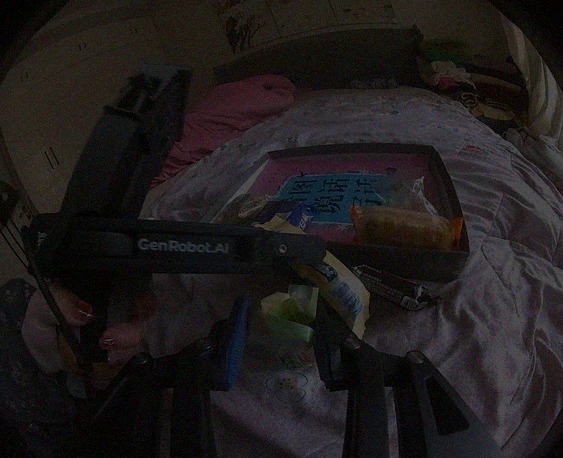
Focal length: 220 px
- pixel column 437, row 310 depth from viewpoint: 134 mm
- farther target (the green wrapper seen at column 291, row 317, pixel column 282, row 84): Pixel column 282, row 84
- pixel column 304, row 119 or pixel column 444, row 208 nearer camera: Pixel column 444, row 208
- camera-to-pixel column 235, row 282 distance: 218 mm
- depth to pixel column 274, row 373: 145 mm
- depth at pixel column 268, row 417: 121 mm
